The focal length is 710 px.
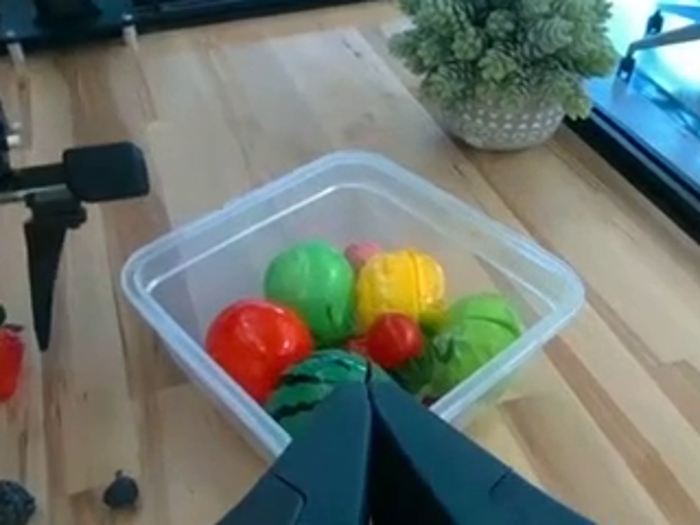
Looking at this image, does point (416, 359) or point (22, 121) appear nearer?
point (416, 359)

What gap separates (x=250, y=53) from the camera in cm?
67.2

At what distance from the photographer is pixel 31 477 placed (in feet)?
1.069

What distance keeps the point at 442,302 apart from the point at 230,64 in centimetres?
38.1

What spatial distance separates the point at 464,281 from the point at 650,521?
0.161m

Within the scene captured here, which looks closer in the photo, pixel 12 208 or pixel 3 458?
pixel 3 458

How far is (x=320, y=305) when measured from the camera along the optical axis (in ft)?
1.181

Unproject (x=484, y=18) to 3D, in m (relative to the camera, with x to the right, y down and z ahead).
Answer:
(0.086, -0.158, 0.477)

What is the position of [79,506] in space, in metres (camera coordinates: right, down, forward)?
(-0.125, 0.113, 0.316)

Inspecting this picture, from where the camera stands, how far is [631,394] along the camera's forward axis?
0.377 meters

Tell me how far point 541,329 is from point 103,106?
43.4 cm

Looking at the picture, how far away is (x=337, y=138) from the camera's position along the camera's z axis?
56.0 centimetres

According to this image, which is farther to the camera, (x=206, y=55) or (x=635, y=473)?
(x=206, y=55)

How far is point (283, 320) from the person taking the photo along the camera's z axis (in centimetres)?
34.3

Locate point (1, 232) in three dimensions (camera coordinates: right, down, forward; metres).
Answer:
(-0.235, -0.020, 0.464)

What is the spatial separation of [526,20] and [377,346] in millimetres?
248

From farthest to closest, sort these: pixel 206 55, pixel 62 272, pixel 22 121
1. pixel 206 55
2. pixel 22 121
3. pixel 62 272

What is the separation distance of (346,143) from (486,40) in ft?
0.435

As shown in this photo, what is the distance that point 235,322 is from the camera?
34.1 centimetres

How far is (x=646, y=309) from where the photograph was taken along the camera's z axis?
426mm

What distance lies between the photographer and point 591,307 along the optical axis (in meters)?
0.426

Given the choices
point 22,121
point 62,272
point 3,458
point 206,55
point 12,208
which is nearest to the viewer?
point 3,458

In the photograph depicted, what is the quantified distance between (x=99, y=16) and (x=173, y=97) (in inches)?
5.92
